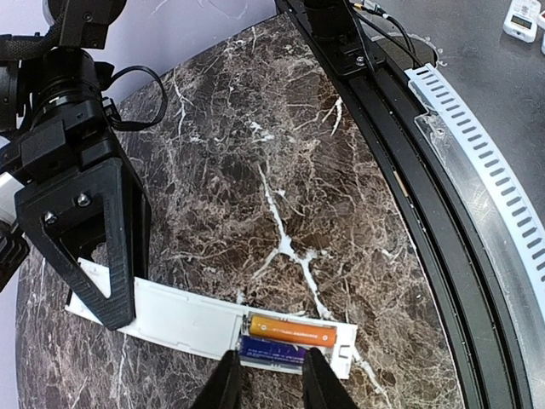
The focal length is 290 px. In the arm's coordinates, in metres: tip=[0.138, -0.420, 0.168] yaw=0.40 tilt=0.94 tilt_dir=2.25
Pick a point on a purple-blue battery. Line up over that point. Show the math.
Purple-blue battery: at (256, 348)
Where the gripper would land: (301, 355)
Offset right in the picture ≈ -0.019 m
Offset up in the picture ≈ 0.004 m
Picture right, in the arm's axes = (cos(yaw), sin(yaw)) = (cos(0.40), sin(0.40)) = (0.921, 0.389)
Picture up, in the arm's axes = (-sin(yaw), cos(yaw)) = (-0.389, 0.921)
Move = offset right × picture right + offset up × picture up = -0.019 × (0.921, 0.389) + 0.004 × (-0.389, 0.921) = (-0.019, -0.004) m
Goal = tip + move = (0.138, -0.420) + (-0.019, -0.004) = (0.119, -0.424) m
Length of the move = √((-0.019)² + (-0.004)²) = 0.019 m
Lined up to begin with (within 0.02 m)? 0.019 < 0.02, so yes
